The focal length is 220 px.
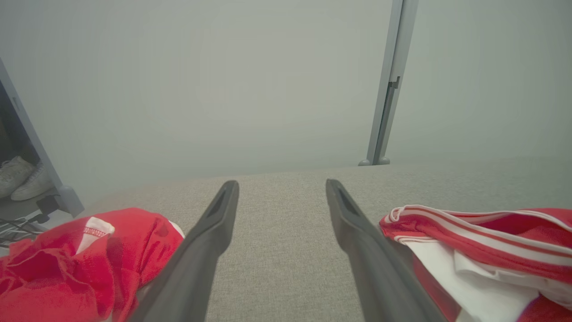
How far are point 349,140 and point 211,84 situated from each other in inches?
17.38

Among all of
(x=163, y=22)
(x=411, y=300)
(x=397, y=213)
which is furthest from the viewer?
(x=163, y=22)

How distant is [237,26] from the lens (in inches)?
20.54

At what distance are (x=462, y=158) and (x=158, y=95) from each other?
101.8cm

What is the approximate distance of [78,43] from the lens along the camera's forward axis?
48.2 centimetres

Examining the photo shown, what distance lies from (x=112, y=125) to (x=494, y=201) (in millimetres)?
840

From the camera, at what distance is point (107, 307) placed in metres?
0.159

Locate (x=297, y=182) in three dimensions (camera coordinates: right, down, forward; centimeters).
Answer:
(2.0, 1.9, 38.8)

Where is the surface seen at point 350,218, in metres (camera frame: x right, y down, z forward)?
(0.024, 0.017, 0.081)

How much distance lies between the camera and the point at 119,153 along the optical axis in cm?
61.9

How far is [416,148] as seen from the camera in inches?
29.94

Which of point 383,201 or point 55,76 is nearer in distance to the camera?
point 383,201

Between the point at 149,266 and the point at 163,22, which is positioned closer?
the point at 149,266

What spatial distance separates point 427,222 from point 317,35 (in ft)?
1.721

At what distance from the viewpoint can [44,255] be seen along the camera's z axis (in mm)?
152

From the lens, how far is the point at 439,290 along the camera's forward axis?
183 millimetres

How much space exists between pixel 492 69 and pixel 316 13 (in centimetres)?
58.5

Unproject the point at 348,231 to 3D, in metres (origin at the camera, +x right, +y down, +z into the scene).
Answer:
(0.022, 0.022, 0.078)

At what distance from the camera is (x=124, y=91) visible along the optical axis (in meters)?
0.547

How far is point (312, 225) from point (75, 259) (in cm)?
23.4

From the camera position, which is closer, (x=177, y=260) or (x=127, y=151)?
(x=177, y=260)

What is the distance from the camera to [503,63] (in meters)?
0.646

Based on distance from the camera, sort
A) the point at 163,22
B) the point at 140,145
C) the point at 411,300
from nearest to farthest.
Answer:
1. the point at 411,300
2. the point at 163,22
3. the point at 140,145
